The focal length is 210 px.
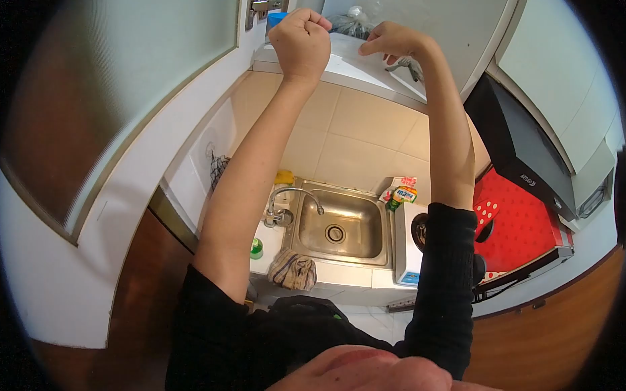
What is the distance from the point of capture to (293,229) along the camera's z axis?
87.0cm

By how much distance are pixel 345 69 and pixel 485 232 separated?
3.149 ft

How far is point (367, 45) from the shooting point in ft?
0.83

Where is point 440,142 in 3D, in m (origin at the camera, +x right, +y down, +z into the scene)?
(0.183, -0.076, 0.249)

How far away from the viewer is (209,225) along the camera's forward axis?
23.3 centimetres

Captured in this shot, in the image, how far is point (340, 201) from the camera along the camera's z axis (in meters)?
1.07

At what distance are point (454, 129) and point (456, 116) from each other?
0.063ft

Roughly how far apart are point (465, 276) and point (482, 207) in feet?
2.87

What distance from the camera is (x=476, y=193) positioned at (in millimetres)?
818

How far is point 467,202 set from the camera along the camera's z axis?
238mm

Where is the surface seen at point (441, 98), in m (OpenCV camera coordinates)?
(0.174, -0.132, 0.218)

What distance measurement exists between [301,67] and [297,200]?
740 millimetres

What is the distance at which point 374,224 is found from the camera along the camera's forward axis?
1005 millimetres

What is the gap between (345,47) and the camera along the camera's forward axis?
0.31 m

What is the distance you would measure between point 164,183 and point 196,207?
0.09 m

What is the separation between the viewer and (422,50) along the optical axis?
20.0cm

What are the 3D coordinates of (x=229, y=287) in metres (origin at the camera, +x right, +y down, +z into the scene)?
(-0.097, 0.107, 0.209)
